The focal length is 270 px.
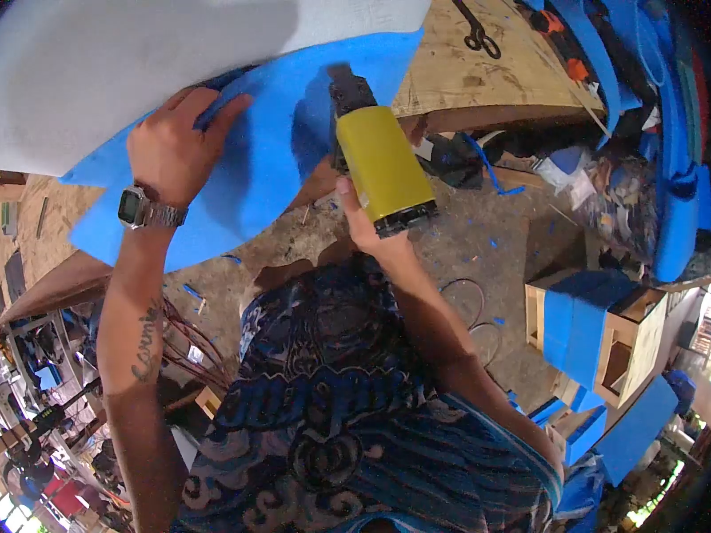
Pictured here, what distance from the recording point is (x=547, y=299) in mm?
1196

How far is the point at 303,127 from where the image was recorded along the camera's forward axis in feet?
0.972

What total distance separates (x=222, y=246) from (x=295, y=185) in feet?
0.440

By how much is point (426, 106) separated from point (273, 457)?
0.501m

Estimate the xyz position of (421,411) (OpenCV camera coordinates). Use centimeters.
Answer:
(6.6, 14.0, 23.3)

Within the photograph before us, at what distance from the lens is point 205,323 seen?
4.072ft

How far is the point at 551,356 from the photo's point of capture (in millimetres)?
1221

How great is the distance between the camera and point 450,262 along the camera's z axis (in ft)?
4.389

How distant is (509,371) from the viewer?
1522 mm

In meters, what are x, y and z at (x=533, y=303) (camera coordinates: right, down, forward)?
(1.054, 0.217, 1.346)

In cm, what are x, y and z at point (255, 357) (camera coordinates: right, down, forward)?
(-11.7, 10.9, 29.5)

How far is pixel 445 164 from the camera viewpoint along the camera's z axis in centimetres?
122.6

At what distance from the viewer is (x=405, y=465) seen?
0.172 metres

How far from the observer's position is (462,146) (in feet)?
3.878
